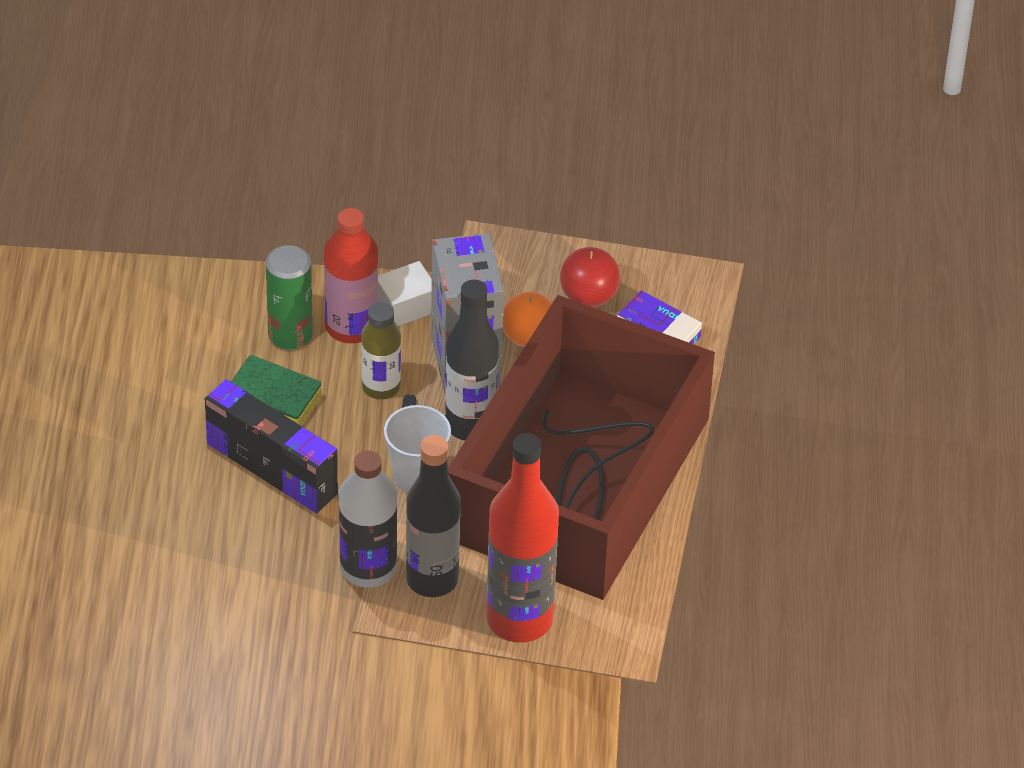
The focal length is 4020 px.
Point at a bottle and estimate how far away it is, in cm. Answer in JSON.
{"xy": [470, 362], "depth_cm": 458.9}
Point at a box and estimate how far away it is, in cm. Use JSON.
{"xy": [271, 446], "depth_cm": 459.1}
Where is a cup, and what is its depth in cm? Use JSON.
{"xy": [408, 439], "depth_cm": 464.7}
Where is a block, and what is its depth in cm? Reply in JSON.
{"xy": [406, 292], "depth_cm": 479.0}
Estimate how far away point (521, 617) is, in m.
4.47
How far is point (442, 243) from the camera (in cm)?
466.9
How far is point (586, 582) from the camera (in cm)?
453.5
